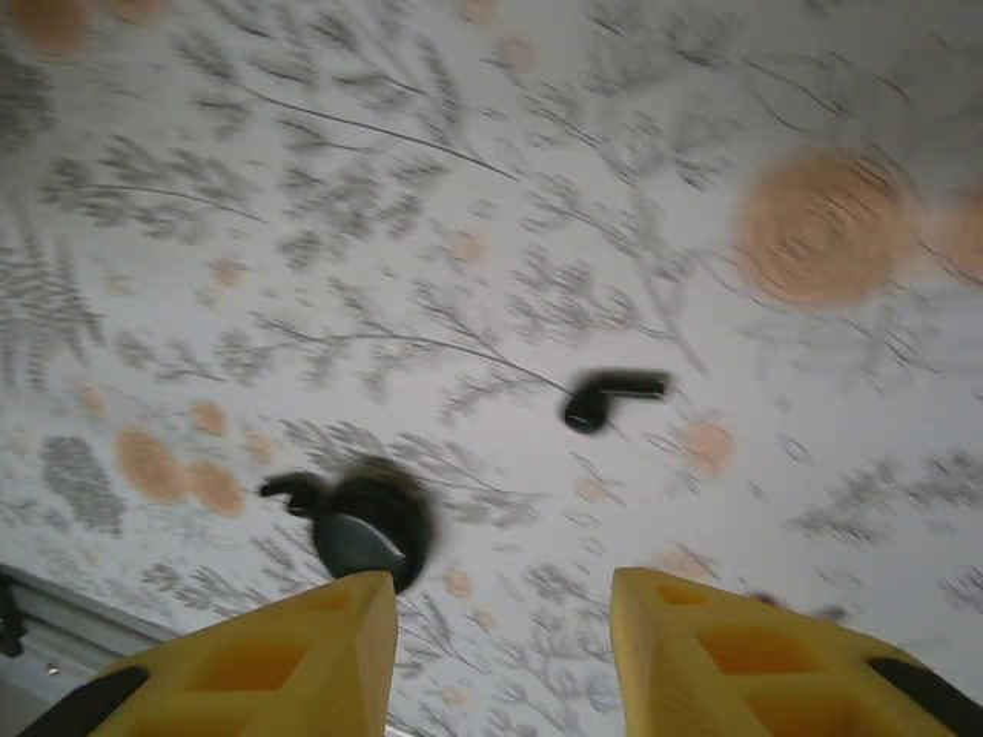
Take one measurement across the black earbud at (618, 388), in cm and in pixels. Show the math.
Physical size ≈ 3.0 cm
Edge pixels: (564, 417), (653, 370)
Size in the image = √((653 − 564)² + (417 − 370)²) = 101 px
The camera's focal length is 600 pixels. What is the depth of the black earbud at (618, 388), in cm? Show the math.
Depth = focal length × physical size / size in the image = 600 × 3.0 / 101 = 17.8 cm
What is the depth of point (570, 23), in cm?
15.0
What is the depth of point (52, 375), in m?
0.284
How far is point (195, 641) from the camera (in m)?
0.069
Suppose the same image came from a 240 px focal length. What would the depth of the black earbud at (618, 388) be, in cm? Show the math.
Depth = focal length × physical size / size in the image = 240 × 3.0 / 101 = 7.1 cm
